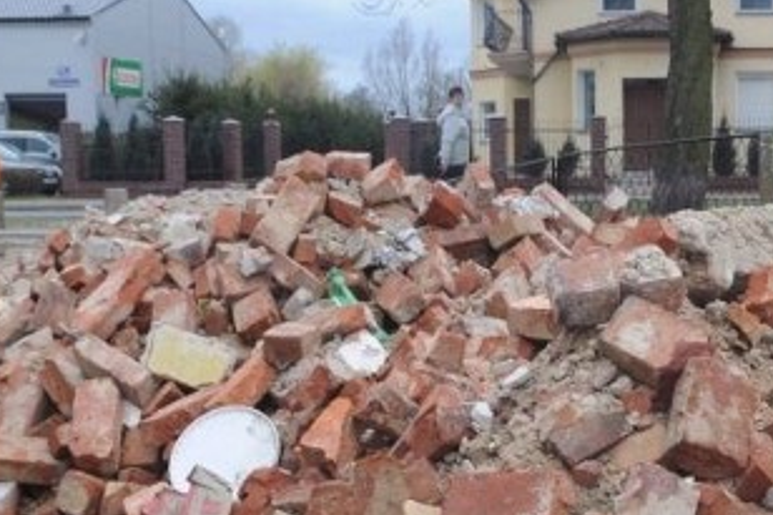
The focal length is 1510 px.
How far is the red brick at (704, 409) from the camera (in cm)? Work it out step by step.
Edge pixels: (708, 354), (708, 480)
Real size ≈ 38.3 cm
Size in pixels = 480 − 354 = 126 px
Distance = focal length × real size ÷ size in pixels = 1510 × 38.3 ÷ 126 = 459.0 cm
